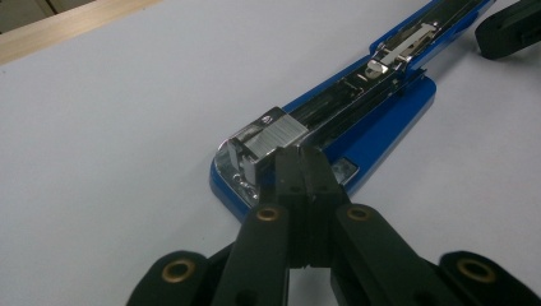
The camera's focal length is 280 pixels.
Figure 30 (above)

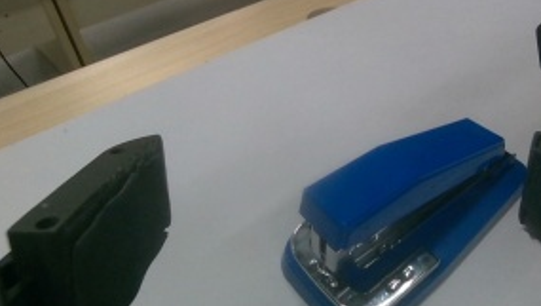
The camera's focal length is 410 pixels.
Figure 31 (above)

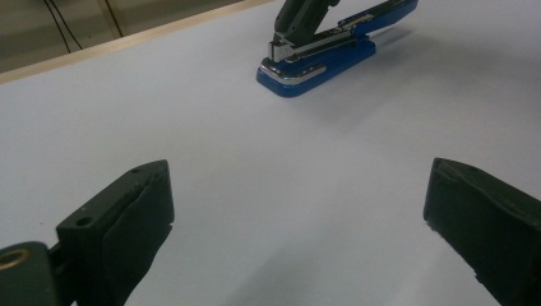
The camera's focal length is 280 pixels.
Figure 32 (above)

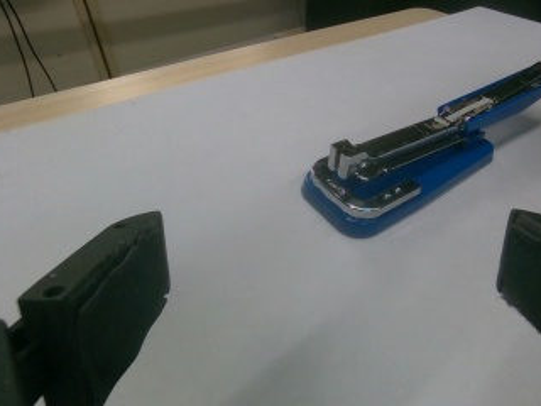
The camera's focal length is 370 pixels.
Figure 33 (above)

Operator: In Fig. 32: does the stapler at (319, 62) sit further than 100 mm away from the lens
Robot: Yes.
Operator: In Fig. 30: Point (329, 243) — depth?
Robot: 76 mm.
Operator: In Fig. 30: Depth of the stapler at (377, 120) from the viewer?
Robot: 139 mm.
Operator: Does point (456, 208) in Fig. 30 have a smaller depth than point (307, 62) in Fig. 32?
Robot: Yes.
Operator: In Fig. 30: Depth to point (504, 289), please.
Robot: 52 mm.
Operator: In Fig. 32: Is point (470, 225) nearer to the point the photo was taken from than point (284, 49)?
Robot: Yes.
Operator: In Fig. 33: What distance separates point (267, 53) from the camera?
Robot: 447 mm.
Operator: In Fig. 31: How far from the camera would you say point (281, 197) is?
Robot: 223 mm.
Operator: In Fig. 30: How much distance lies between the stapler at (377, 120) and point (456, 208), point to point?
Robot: 54 mm.
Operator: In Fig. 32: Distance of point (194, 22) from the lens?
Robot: 464 mm.
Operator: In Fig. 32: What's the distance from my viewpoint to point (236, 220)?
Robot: 168 mm.
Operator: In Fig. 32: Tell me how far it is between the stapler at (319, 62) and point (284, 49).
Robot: 40 mm.
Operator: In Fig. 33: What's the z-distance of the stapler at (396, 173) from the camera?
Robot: 205 mm.
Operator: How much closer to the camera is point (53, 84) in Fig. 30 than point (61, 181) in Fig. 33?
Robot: 58 mm.
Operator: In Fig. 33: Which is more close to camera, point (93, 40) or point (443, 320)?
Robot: Point (443, 320).
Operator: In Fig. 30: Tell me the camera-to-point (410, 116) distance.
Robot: 145 mm.
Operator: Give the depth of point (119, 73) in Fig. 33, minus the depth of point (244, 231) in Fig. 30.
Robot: 1288 mm.
